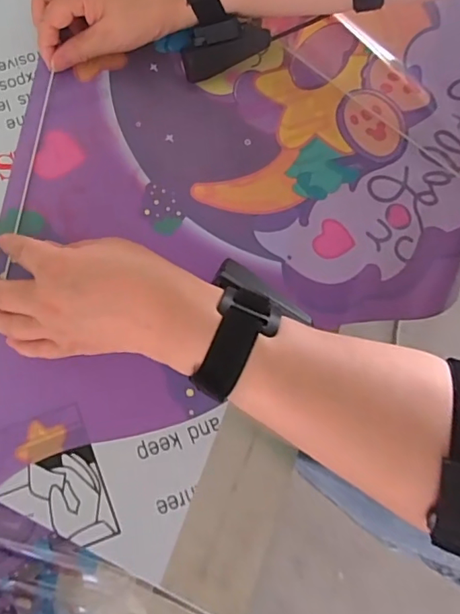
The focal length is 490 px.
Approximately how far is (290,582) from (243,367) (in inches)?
26.23

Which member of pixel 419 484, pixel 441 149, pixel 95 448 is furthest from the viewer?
pixel 441 149

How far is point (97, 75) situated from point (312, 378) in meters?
0.288

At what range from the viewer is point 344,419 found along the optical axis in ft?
0.963

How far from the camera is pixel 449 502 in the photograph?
29.1cm

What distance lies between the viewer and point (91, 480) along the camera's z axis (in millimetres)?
368

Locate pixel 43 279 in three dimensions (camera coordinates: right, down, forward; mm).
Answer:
(-123, -21, 301)

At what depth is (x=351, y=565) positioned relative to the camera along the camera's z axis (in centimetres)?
88.8

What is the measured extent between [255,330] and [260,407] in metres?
0.043

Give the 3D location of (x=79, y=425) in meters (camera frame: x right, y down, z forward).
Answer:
(-0.116, 0.079, 0.366)

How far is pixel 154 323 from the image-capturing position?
0.296 meters

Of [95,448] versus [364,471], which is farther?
[95,448]

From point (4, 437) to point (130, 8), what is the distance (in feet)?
1.101

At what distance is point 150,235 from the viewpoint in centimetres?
38.5

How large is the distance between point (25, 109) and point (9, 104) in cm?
1.5

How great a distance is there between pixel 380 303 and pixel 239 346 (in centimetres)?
17.4

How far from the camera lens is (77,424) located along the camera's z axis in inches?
14.39

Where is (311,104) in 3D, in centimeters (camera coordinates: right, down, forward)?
(6.4, -17.9, 41.5)

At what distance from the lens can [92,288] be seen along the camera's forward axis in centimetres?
29.7

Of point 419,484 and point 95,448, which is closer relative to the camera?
point 419,484

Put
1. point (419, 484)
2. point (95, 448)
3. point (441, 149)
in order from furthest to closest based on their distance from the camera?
point (441, 149) > point (95, 448) > point (419, 484)

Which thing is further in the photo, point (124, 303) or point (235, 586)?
point (235, 586)

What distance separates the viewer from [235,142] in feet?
1.315
